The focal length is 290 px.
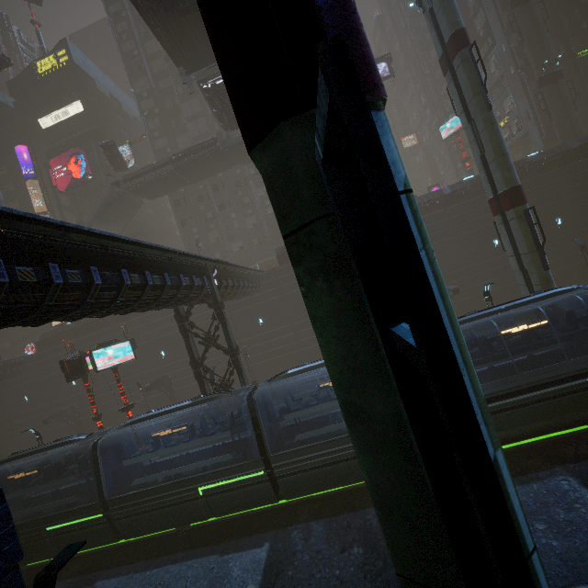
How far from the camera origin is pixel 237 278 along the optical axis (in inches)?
938

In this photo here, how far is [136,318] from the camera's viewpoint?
32781 millimetres

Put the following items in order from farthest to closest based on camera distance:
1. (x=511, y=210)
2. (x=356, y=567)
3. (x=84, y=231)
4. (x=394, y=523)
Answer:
(x=511, y=210)
(x=356, y=567)
(x=84, y=231)
(x=394, y=523)

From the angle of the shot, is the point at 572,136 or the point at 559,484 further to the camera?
the point at 572,136

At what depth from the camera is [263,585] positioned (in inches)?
414

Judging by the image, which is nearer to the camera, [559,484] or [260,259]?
[559,484]

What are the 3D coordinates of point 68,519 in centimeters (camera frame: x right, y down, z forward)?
(-1094, 1094, 1427)

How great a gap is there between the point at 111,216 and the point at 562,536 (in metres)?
43.7

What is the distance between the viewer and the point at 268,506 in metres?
14.3

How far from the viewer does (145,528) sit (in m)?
13.9

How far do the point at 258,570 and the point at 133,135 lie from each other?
66276 mm

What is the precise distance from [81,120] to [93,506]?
178 feet

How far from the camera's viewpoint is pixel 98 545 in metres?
14.4

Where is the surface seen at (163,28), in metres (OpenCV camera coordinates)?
(-9.14, -18.64, 20.67)

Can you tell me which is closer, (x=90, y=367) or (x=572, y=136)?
(x=90, y=367)

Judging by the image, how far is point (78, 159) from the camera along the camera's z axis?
141ft

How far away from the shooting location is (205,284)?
16891mm

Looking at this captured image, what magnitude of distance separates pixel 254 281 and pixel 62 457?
1139 inches

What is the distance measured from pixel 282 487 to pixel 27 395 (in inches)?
1510

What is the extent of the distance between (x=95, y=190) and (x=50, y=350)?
1023 inches

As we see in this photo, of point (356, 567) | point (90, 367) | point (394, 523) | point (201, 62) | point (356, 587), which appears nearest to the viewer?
point (394, 523)

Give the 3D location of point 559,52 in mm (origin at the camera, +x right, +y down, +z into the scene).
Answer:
(33104, -30121, 36719)

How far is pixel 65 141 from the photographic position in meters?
44.8
